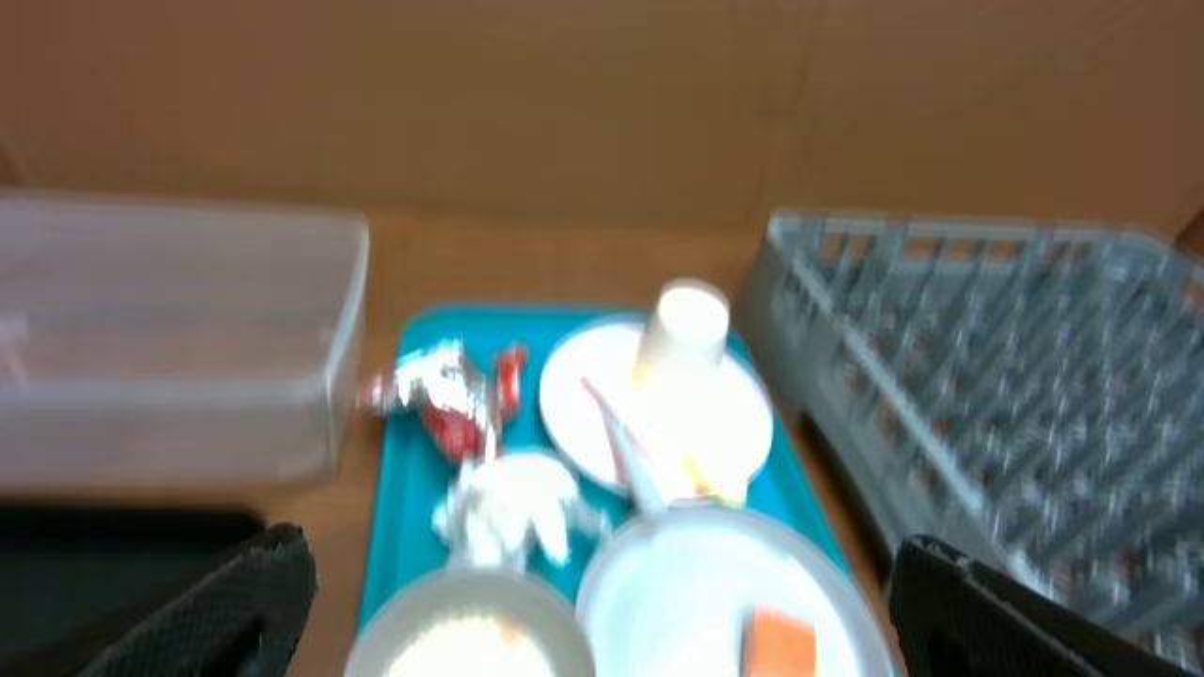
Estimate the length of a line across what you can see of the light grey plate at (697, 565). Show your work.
Real size ~ 17.6 cm
Edges: (580, 592), (856, 592)
Size in the image = 856 - 580 = 276 px
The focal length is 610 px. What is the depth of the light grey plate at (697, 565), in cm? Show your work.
Depth = focal length * real size / size in the image = 610 * 17.6 / 276 = 38.9 cm
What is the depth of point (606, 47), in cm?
60.4
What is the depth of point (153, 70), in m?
0.57
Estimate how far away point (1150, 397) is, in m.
0.58
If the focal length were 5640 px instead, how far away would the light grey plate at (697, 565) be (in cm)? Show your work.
Depth = focal length * real size / size in the image = 5640 * 17.6 / 276 = 359.7 cm
